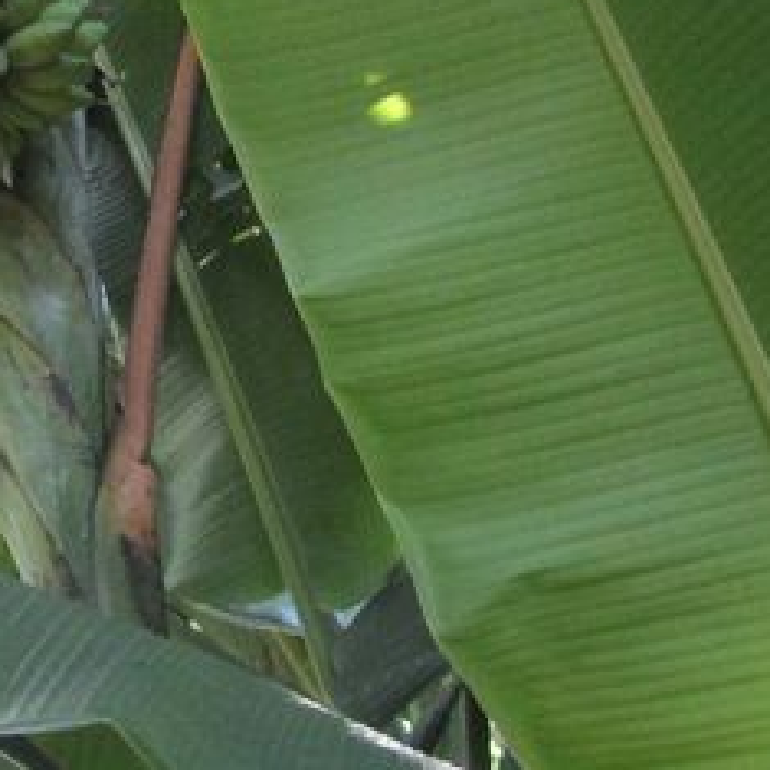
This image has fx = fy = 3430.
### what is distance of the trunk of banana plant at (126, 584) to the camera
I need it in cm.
About 331.8 centimeters from the camera.

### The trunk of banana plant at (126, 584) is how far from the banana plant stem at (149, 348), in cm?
Close to 25.9 centimeters.

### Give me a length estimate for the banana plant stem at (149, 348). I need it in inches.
close to 22.9 inches

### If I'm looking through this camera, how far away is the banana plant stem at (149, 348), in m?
Around 3.439 meters.

